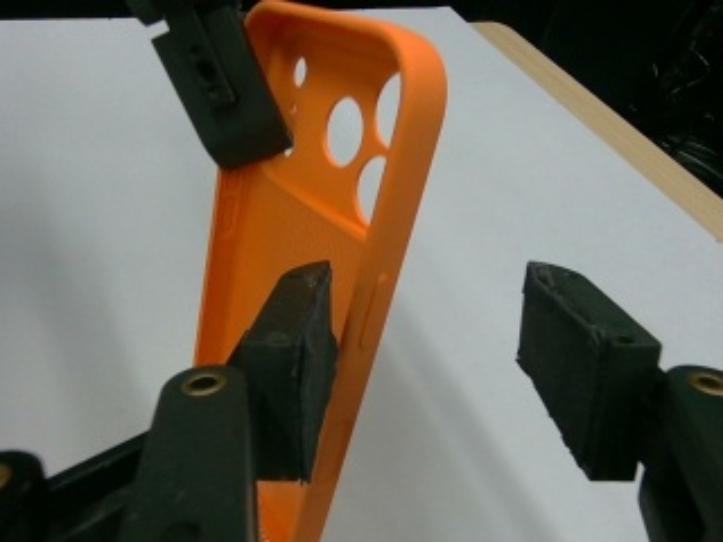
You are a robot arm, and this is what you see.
(1) Depth reading at the spot at column 430, row 301? Answer in inches. Format: JSON
Solution: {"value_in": 11.6}
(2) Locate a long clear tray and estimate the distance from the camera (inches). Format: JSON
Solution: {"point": null, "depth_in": null}
(3) What's the extra depth of the case @ column 283, row 226 beyond the spot at column 590, row 427? Answer in inches. Format: JSON
Solution: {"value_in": 2.8}
